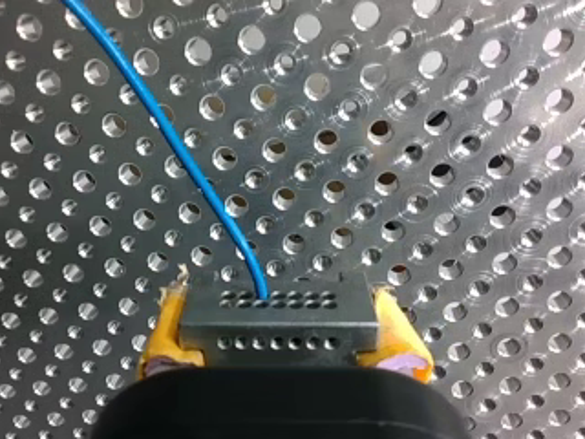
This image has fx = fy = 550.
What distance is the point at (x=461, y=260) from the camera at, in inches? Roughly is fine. 9 inches from the camera.
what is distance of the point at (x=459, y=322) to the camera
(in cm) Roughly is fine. Around 23 centimetres.
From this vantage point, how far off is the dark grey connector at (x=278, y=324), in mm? Around 112 millimetres.
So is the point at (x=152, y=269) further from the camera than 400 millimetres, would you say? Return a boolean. False
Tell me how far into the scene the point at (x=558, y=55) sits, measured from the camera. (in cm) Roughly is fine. 19 centimetres or so.
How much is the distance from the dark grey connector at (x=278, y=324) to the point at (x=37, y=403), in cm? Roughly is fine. Around 22 centimetres, point to point.
